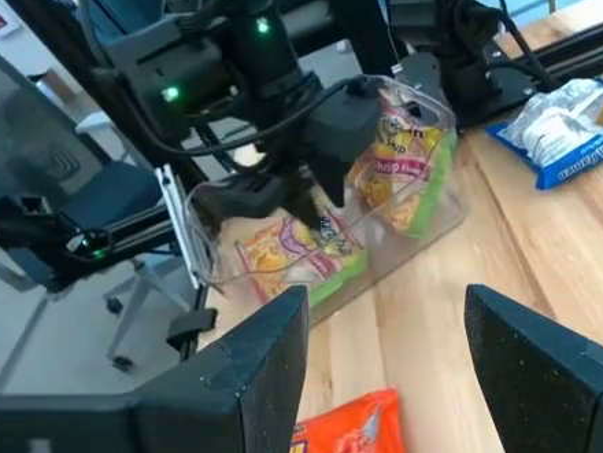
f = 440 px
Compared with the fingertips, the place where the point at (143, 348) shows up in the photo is lower.
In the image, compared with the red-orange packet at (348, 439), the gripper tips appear higher.
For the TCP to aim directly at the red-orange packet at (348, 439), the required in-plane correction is 1.1 centimeters left and 18.6 centimeters down.
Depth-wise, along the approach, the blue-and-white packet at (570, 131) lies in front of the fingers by 32.1 centimeters.
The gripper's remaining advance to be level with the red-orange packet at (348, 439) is 13.4 centimeters.
